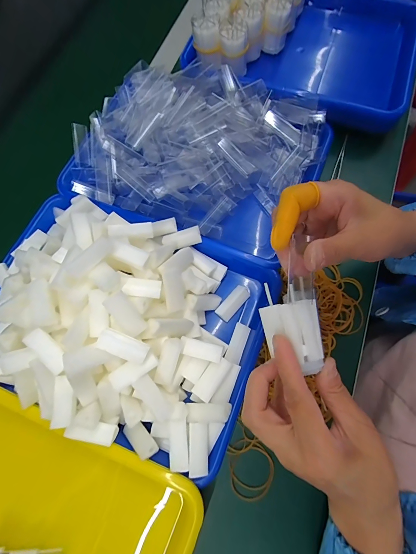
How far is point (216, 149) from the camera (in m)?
0.34
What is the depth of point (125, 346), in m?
0.24
